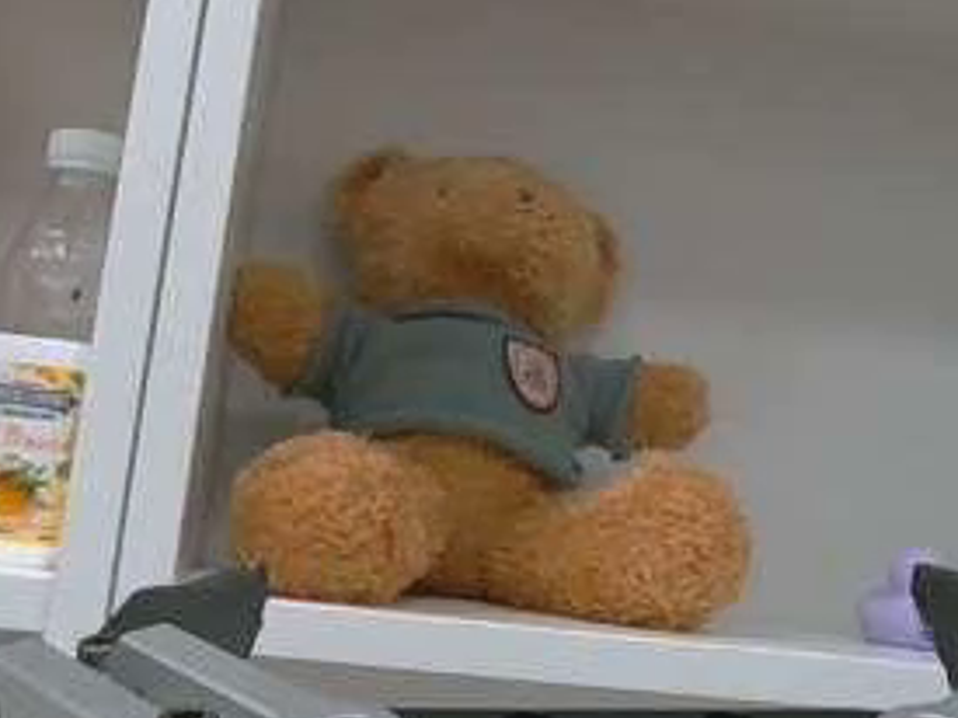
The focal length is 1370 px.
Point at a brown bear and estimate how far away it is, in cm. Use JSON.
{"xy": [322, 514], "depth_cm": 46.6}
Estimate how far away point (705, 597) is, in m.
0.516
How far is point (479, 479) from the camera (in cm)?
57.3
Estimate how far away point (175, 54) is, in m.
0.474
